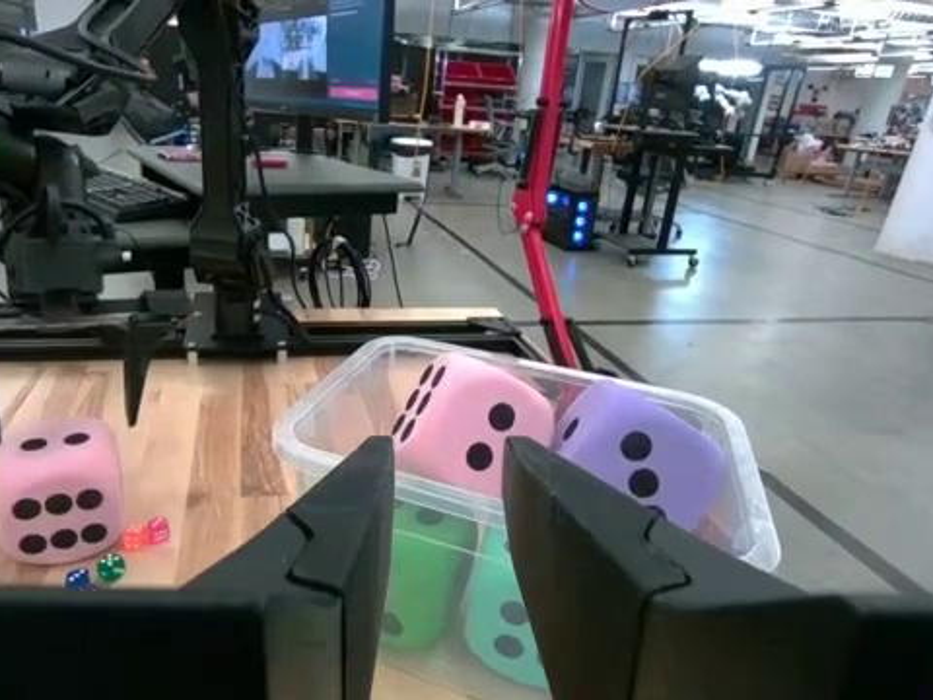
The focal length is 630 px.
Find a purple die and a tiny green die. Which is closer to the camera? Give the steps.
Purple die: pixel (619, 436), depth: about 35.5 cm
Tiny green die: pixel (109, 570), depth: about 43.3 cm
Depths: 35.5 < 43.3
Answer: purple die
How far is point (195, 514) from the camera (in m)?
0.506
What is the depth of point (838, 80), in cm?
551.2
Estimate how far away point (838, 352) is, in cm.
335.1
